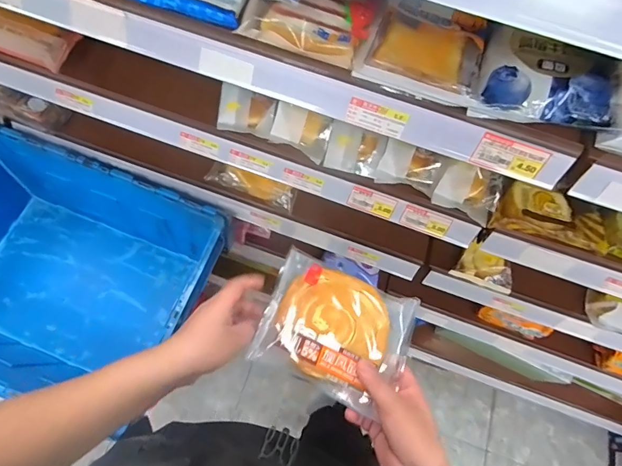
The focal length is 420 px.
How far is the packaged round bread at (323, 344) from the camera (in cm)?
52.8
